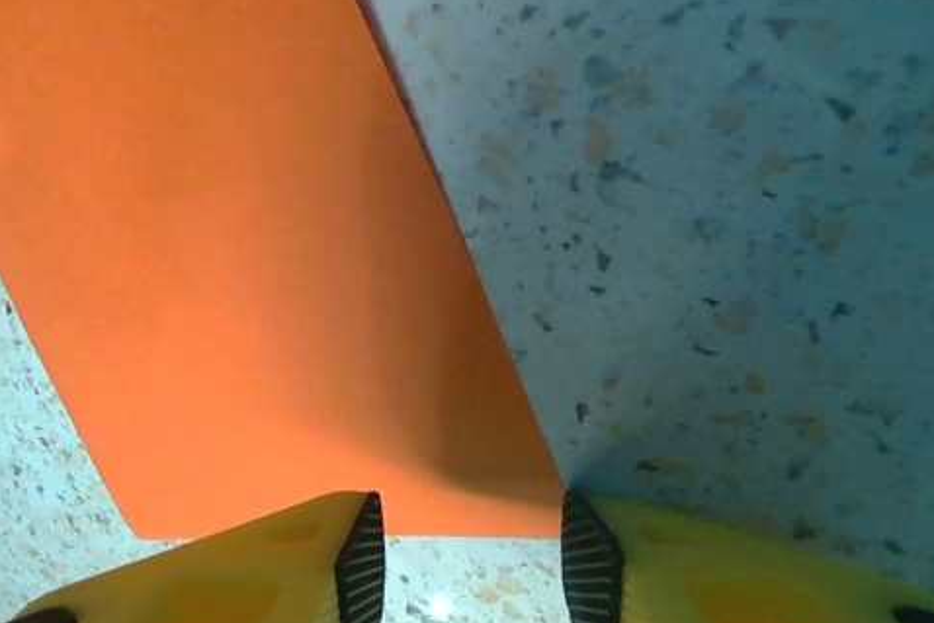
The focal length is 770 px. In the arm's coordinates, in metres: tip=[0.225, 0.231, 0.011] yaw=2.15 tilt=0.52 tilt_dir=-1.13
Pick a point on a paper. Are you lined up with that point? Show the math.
Paper: at (172, 161)
Spot straight below the gripper: (499, 503)
Gap right in the image ≈ -0.049 m
Gap up in the image ≈ 0.040 m
Image right, in the arm's axes = (cos(yaw), sin(yaw)) = (cos(2.15), sin(2.15)) = (-0.547, 0.837)
Image up, in the arm's axes = (-sin(yaw), cos(yaw)) = (-0.837, -0.547)
Move = gap right × image right + gap up × image up = -0.049 × (-0.547, 0.837) + 0.040 × (-0.837, -0.547) = (-0.007, -0.063) m
Target = tip + move = (0.225, 0.231) + (-0.007, -0.063) = (0.218, 0.168) m
Distance to move = √((-0.007)² + (-0.063)²) = 0.063 m
Lined up (within 0.02 m)? 0.063 ≥ 0.02, so no
